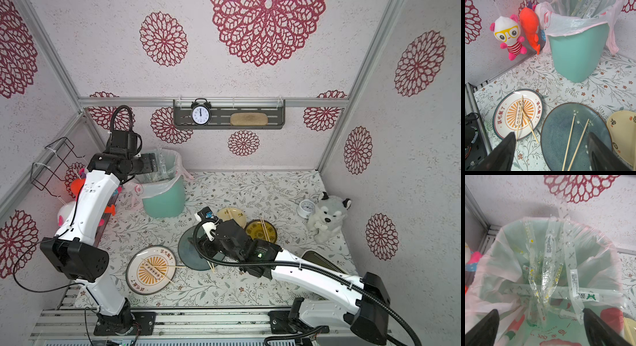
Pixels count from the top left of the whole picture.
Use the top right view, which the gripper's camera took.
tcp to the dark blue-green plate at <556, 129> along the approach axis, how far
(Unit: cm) roughly 16.7 centimetres
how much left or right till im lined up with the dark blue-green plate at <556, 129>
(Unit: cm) right by 1.4 centimetres
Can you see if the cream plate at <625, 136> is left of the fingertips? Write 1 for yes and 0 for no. 0
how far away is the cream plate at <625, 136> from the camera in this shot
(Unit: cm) roughly 30.1 centimetres
